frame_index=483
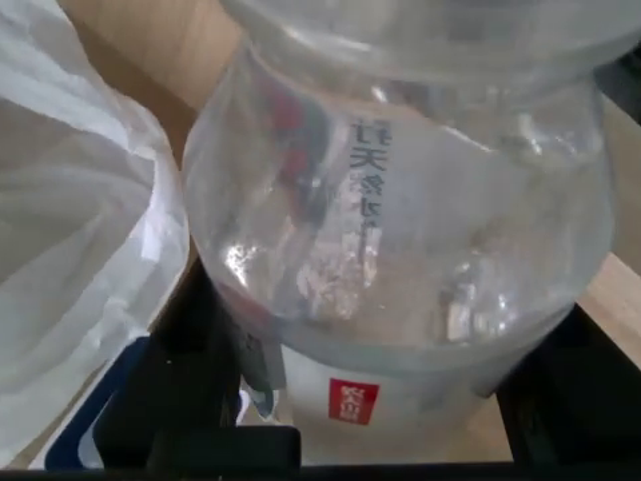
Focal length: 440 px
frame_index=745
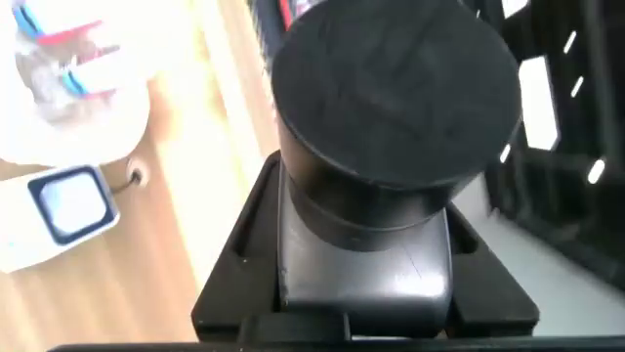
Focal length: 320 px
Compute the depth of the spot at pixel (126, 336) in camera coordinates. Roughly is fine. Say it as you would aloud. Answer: five hundred nine millimetres
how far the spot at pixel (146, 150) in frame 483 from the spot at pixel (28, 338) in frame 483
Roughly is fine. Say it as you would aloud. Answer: one hundred seventy-seven millimetres
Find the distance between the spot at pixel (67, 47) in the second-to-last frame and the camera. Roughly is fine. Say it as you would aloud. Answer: two hundred ninety millimetres
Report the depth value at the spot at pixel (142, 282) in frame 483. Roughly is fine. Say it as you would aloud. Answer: three hundred forty millimetres
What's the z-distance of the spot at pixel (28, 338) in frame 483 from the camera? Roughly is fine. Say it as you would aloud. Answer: two hundred fifty-eight millimetres
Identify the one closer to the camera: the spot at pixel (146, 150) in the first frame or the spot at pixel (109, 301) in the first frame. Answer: the spot at pixel (109, 301) in the first frame
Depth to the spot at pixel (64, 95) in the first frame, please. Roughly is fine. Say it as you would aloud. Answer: two hundred ninety-seven millimetres
